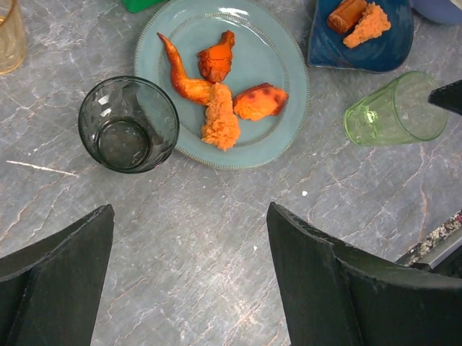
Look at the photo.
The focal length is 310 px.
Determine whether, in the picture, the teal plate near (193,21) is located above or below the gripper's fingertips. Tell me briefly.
In the picture, the teal plate near (193,21) is above the gripper's fingertips.
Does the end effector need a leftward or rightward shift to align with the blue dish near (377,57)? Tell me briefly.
Right, no doubt.
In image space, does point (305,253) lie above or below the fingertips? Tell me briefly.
In the image, point (305,253) is below the fingertips.
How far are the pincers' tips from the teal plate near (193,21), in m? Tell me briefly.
About 0.299m straight-line.
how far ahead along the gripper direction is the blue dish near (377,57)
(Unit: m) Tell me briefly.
About 0.332m.
